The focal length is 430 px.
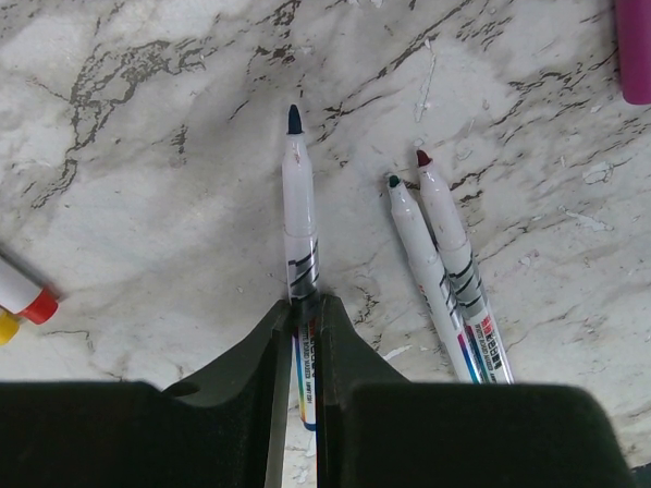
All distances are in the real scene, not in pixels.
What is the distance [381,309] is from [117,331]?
0.10 m

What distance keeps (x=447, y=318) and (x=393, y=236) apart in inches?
1.41

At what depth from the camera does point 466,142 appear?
11.9 centimetres

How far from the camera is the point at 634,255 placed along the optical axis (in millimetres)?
147

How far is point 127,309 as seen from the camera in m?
0.14

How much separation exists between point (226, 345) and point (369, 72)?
0.11 meters

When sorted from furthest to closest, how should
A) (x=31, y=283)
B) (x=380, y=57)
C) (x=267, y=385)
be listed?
(x=31, y=283) → (x=380, y=57) → (x=267, y=385)

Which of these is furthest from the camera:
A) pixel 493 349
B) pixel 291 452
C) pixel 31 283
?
pixel 291 452

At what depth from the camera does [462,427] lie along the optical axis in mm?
32

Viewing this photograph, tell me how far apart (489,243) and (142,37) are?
0.12 metres

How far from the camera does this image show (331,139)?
11.6 cm

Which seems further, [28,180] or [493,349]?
[493,349]

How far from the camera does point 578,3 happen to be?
10.1 centimetres

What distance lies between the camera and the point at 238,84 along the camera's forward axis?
4.16 inches

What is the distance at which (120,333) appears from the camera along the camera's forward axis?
0.15 metres

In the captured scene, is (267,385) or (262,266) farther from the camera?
(262,266)

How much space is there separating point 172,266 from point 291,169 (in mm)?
52

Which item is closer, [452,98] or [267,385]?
[267,385]

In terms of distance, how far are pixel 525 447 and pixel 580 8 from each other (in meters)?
0.11

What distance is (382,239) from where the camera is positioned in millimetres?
136

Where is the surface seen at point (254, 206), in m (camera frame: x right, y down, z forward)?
(-0.021, -0.011, 0.125)

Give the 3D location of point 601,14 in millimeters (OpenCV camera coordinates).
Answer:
(66, -55, 102)

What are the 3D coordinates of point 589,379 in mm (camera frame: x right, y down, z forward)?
(119, 61, 189)
